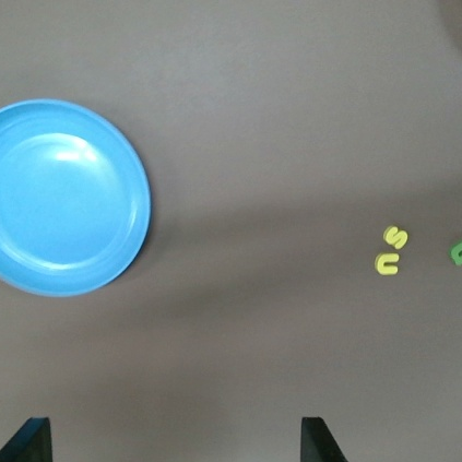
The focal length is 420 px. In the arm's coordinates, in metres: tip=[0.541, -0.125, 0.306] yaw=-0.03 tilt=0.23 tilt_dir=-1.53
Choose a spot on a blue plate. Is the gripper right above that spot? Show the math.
Blue plate: at (51, 190)
Spot straight below the gripper: (189, 235)
Error right in the image: about -0.142 m
Error up in the image: about 0.053 m
Image right, in the arm's axes = (cos(yaw), sin(yaw)) = (cos(-0.03), sin(-0.03)) = (1.000, -0.030)
Image up, in the arm's axes = (-sin(yaw), cos(yaw)) = (0.030, 1.000)
Move = error right * image right + error up * image up = -0.142 * (1.000, -0.030) + 0.053 * (0.030, 1.000) = (-0.140, 0.057) m
Target = tip + move = (0.541, -0.125) + (-0.140, 0.057) = (0.401, -0.068) m
Length of the move = sqrt((-0.140)^2 + 0.057^2) = 0.151 m
Lined up (within 0.02 m)? 0.151 >= 0.02, so no
